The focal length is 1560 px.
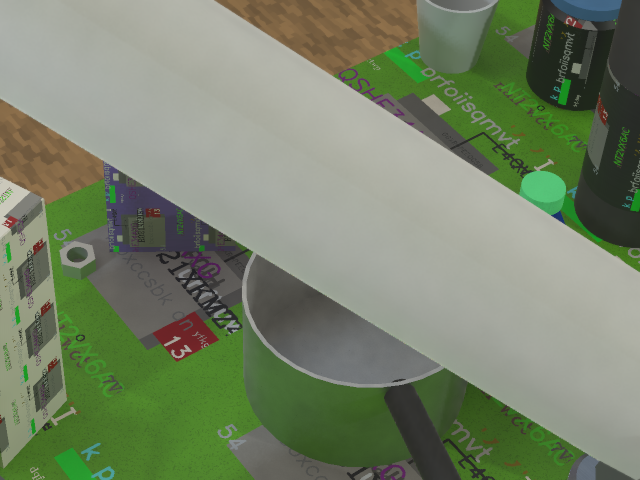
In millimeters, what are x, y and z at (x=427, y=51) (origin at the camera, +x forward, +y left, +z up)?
(1390, -96, 168)

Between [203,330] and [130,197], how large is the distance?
115 millimetres

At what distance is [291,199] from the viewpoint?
51.8 cm

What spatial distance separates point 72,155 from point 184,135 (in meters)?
2.093

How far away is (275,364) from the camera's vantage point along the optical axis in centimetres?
105.4

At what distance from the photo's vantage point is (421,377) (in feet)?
3.410

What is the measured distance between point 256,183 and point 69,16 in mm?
81

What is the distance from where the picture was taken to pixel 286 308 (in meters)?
1.195

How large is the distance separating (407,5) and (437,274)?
2.399 meters

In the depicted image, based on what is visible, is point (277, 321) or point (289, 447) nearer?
point (289, 447)

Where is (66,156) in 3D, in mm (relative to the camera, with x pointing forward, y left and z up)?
(2567, 417, 137)

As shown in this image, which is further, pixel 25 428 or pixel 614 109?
pixel 614 109

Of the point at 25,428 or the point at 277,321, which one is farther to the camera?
the point at 277,321

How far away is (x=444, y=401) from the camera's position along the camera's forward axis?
1.083 metres

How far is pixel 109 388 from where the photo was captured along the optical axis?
1139 mm

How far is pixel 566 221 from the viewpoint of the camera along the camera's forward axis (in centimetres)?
127.9

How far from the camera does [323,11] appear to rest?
2859 mm
